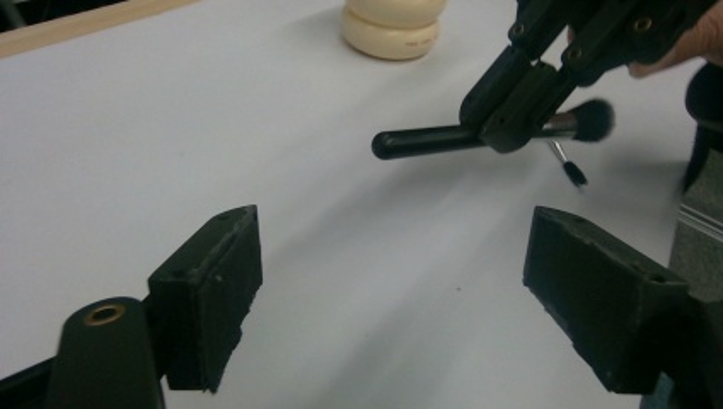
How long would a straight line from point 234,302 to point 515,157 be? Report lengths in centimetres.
Just about 26.7 centimeters.

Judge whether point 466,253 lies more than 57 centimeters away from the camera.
No

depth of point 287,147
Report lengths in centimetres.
It's about 27.3 centimeters away.

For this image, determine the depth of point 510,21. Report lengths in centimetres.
46.1 centimeters.

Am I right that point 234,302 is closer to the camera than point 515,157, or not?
Yes

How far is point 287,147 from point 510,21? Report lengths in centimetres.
They're about 35.9 centimeters apart.

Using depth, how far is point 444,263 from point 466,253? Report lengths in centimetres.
Around 1.7 centimeters.

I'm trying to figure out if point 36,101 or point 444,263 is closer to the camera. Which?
Going with point 444,263.

